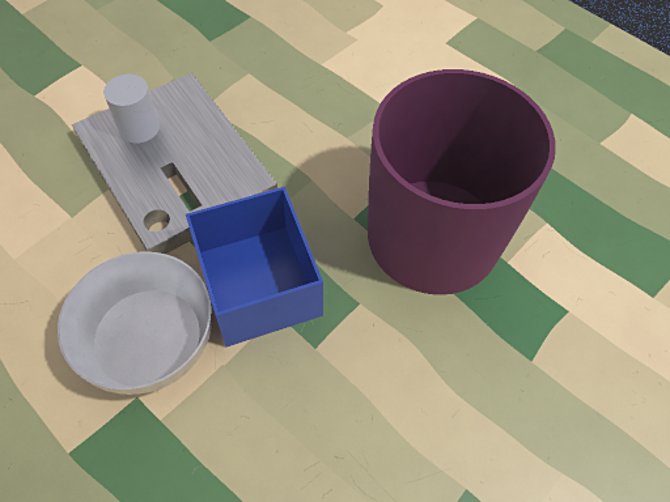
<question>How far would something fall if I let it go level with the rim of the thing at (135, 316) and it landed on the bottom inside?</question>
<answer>2.9 centimeters</answer>
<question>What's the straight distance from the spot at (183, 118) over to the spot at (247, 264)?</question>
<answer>12.5 centimeters</answer>
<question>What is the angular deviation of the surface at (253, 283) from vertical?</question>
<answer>90°</answer>
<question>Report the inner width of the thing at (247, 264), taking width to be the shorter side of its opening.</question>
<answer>5.8 centimeters</answer>
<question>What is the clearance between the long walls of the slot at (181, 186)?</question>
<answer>0.9 centimeters</answer>
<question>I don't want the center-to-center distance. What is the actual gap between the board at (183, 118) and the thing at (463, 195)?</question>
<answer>6.5 centimeters</answer>
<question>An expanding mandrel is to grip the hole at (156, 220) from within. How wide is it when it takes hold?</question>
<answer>1.7 centimeters</answer>
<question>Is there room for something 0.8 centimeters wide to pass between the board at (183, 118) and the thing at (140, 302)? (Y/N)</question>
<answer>Y</answer>
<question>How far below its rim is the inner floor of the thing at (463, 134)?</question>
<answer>9.7 centimeters</answer>
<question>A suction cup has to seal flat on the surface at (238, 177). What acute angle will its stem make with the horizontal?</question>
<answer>90°</answer>
